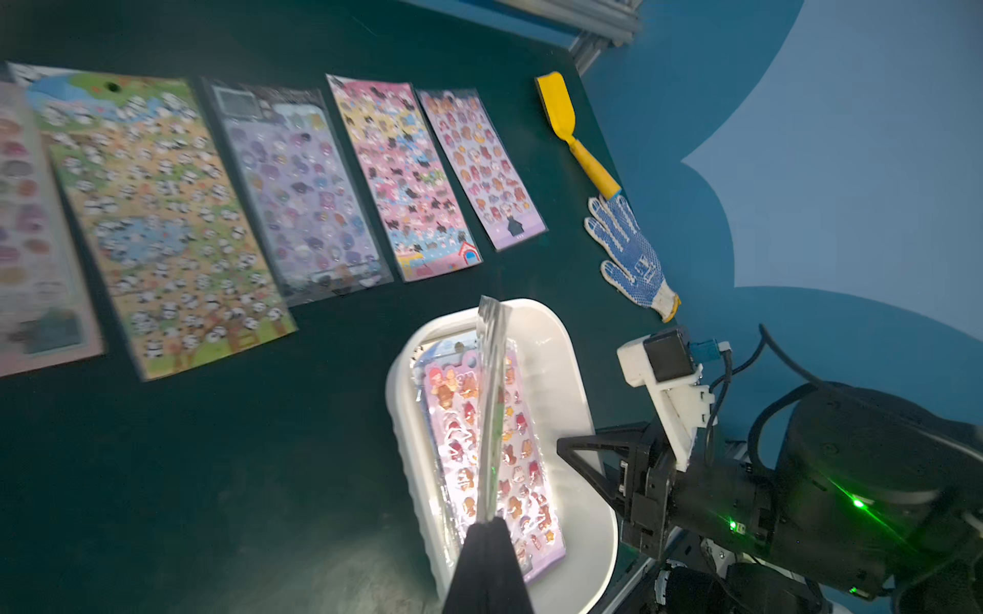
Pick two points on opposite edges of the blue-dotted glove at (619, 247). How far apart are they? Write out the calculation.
Real span ≈ 19.0 cm
Edge pixels: (592, 198), (653, 308)
Apparent span = √((653 − 592)² + (308 − 198)²) = 126 px
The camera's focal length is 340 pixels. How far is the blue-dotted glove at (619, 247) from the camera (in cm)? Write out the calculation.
Distance = focal length × real span / apparent span = 340 × 19.0 / 126 = 51.3 cm
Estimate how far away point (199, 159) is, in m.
0.28
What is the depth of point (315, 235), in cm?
30.9
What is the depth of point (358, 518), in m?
0.28
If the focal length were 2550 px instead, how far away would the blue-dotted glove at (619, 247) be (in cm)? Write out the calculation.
Distance = focal length × real span / apparent span = 2550 × 19.0 / 126 = 384.5 cm
